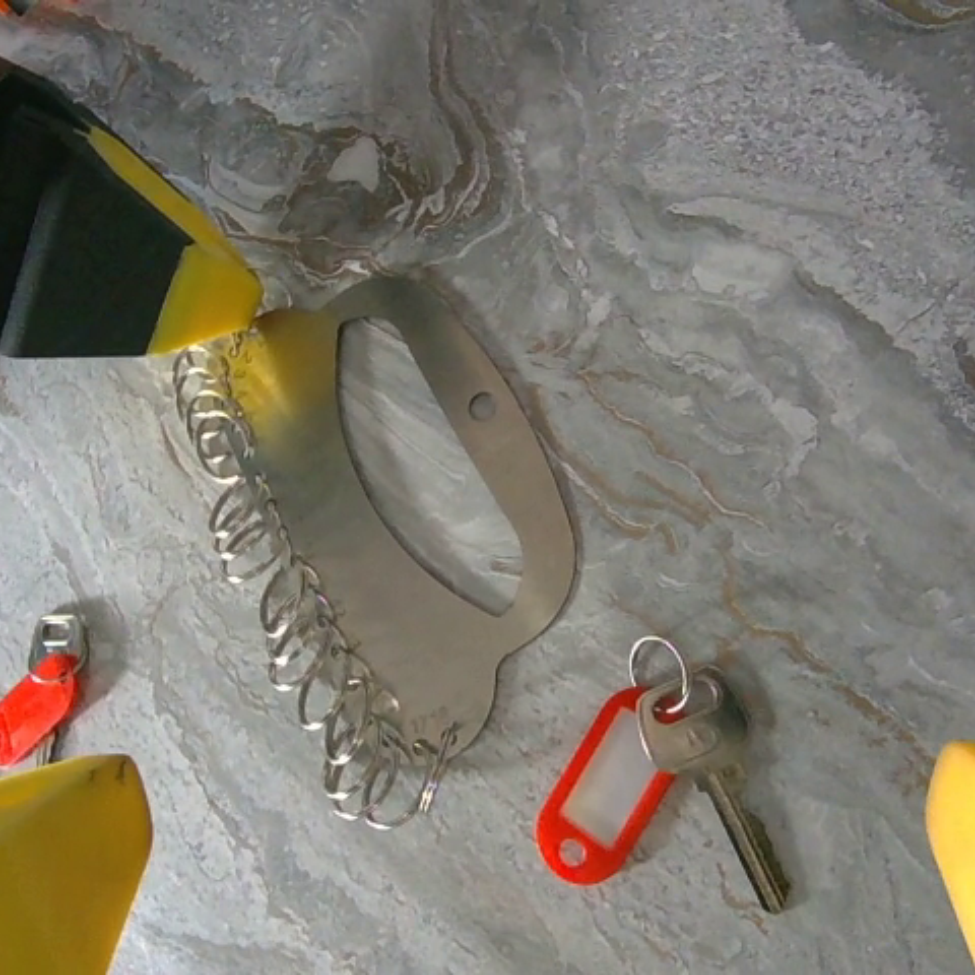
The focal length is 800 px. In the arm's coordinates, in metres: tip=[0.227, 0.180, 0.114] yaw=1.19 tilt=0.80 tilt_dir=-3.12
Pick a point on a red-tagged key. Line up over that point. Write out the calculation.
Red-tagged key: pixel (602, 803)
Going straight down, the gripper lands at: (698, 750)
Error right in the picture ≈ -0.023 m
Error up in the picture ≈ -0.012 m
Picture right, in the arm's axes = (cos(yaw), sin(yaw)) = (cos(1.19), sin(1.19)) = (0.372, 0.928)
Picture up, in the arm's axes = (-sin(yaw), cos(yaw)) = (-0.928, 0.372)
Move = error right × picture right + error up × picture up = -0.023 × (0.372, 0.928) + (-0.012) × (-0.928, 0.372) = (0.003, -0.026) m
Goal = tip + move = (0.227, 0.180) + (0.003, -0.026) = (0.230, 0.154) m
Length of the move = √(0.003² + (-0.026)²) = 0.026 m
Lined up before moving (within 0.02 m)? 0.026 ≥ 0.02, so no
